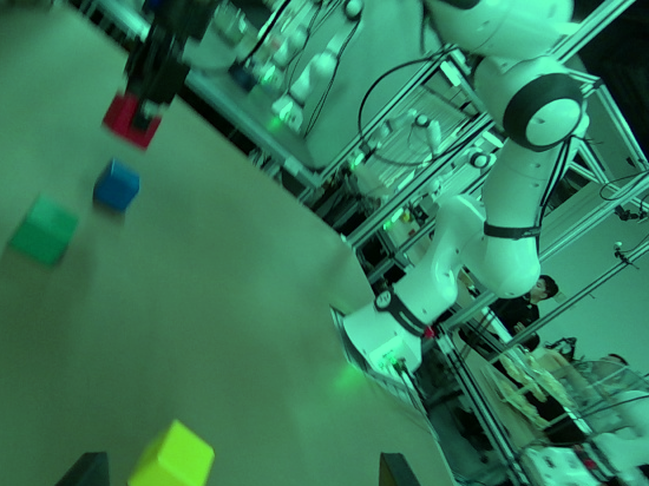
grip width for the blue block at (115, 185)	5.9 cm
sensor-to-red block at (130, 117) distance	55.7 cm
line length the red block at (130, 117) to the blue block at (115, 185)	14.7 cm
